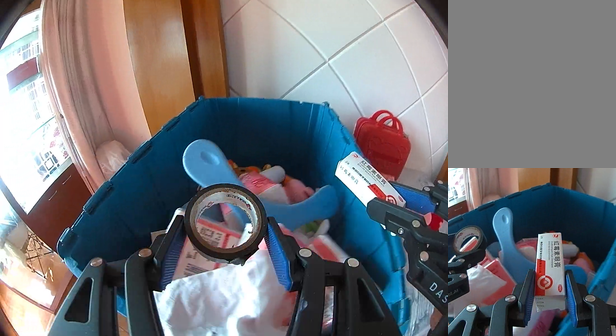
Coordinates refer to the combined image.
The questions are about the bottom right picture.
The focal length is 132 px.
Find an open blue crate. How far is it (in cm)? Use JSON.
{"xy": [614, 255], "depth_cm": 21.4}
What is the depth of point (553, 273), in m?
0.11
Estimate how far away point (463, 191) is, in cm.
114.9
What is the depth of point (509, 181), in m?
1.11
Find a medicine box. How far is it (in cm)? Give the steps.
Pixel: (550, 263)
Edges: (536, 272), (564, 271)
Size in the image = √((564 − 536)² + (272 − 271)²) = 28 px
Physical size ≈ 2.5 cm
Depth = focal length × physical size / size in the image = 132 × 2.5 / 28 = 11.8 cm
